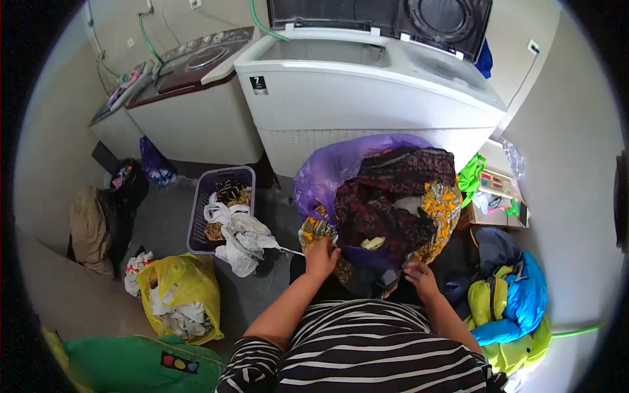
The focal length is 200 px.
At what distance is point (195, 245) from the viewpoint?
39.68 inches

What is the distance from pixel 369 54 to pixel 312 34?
0.357m

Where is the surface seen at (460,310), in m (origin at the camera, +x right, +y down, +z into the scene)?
(0.665, 0.529, 0.694)

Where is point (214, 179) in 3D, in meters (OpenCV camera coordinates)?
(-0.725, -0.144, 1.201)

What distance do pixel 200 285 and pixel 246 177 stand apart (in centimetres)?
67.4

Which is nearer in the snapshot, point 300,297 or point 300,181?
point 300,297

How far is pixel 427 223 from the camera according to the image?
42.7cm

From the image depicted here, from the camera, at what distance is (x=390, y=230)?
1.482 ft

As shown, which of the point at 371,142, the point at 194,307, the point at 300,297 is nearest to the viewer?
the point at 300,297

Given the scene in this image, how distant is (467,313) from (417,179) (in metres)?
0.768

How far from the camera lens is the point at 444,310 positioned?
0.374 metres

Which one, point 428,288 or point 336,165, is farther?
point 336,165

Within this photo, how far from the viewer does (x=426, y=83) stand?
0.464 metres

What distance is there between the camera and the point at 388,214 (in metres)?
0.447

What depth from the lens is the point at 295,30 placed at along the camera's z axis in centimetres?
66.9

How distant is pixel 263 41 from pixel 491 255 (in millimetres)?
1397

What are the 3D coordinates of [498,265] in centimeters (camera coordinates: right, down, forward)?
(85.9, 31.6, 66.1)

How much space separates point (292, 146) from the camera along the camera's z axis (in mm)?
831

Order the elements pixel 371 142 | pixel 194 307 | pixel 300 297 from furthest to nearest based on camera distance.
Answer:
pixel 194 307, pixel 371 142, pixel 300 297

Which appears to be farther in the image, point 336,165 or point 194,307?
point 194,307

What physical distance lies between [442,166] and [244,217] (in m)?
0.853

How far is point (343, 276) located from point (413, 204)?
0.366m

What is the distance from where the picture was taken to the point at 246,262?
0.920 m
